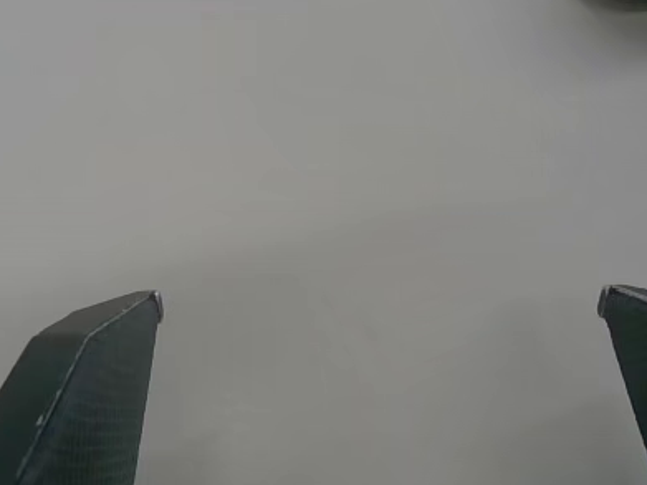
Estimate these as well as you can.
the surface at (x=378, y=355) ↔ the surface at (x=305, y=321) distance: 0.015 meters
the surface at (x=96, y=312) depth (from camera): 0.084 meters
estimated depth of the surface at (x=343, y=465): 0.109 meters
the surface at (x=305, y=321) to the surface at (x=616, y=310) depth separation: 0.026 meters
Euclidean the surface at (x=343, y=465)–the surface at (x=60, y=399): 0.059 meters
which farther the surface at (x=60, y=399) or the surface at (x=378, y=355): The surface at (x=378, y=355)
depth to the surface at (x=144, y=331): 0.093 meters
